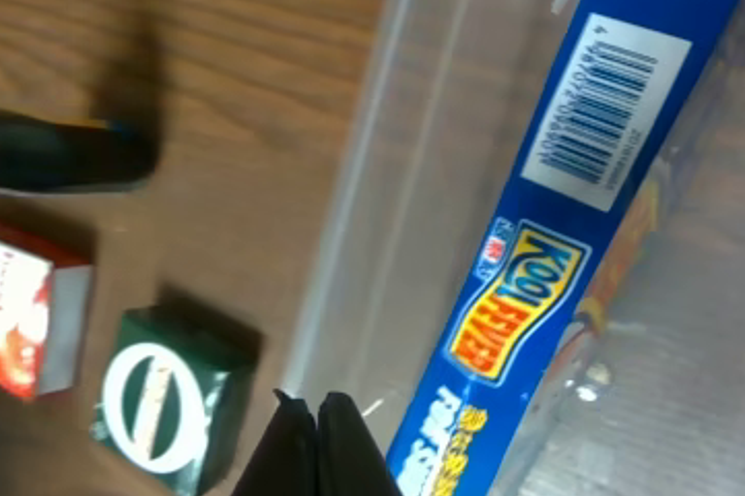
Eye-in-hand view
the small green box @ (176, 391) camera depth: 28 cm.
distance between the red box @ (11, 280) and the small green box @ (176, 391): 10 cm.
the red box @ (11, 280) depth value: 32 cm.
